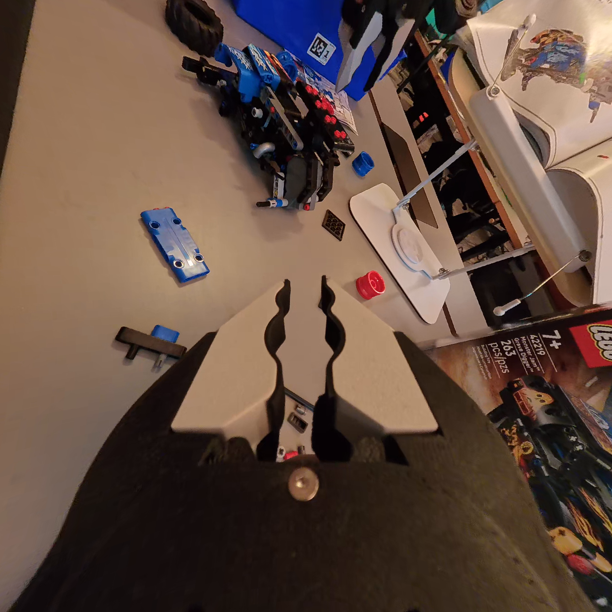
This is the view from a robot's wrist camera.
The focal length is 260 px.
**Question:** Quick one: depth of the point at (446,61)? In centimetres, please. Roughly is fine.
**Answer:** The point at (446,61) sits about 177 centimeters away.

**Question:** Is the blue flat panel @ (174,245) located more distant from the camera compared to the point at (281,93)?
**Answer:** No.

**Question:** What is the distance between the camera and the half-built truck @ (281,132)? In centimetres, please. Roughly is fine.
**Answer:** 25 centimeters or so.

